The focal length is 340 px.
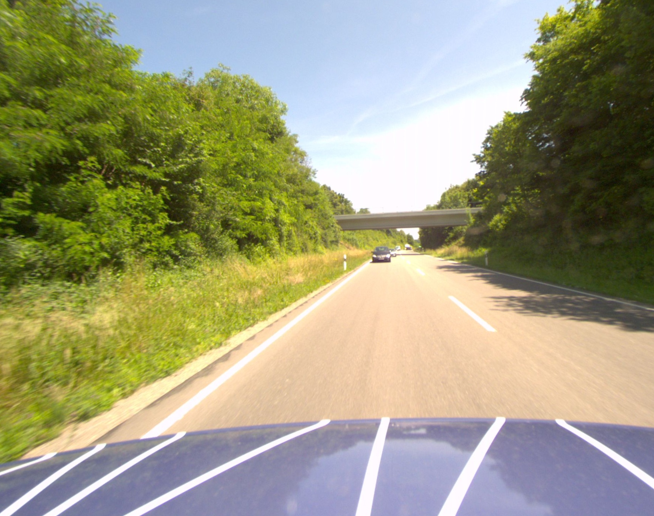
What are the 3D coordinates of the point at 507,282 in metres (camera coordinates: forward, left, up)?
(13.20, -7.63, -1.03)

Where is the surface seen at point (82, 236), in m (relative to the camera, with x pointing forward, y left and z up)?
(9.06, 5.52, 0.51)

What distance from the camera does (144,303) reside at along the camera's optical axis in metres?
7.79

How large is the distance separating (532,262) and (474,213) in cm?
3158

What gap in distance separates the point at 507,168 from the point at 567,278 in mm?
19509

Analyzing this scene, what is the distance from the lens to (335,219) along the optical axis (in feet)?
172

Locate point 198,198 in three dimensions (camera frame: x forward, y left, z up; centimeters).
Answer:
(1580, 531, 256)

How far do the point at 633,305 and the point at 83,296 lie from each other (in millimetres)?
12847

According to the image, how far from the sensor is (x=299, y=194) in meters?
36.4

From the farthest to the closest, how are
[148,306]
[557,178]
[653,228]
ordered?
[557,178] > [653,228] > [148,306]

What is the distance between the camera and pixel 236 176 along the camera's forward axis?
19960 mm

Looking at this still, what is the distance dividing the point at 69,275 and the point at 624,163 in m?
19.1

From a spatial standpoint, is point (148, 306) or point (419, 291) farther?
point (419, 291)

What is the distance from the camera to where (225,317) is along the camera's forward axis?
8823 mm

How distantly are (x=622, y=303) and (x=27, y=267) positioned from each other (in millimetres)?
13730

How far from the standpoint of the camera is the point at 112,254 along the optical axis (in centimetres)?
957

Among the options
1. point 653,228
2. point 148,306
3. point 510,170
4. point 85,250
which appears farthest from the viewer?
point 510,170

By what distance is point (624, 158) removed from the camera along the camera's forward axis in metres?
13.2

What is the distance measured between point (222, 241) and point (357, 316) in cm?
995

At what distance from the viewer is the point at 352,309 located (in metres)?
9.15

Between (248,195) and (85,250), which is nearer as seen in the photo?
(85,250)

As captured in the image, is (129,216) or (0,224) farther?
(129,216)

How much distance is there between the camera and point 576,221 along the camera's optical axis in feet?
58.9
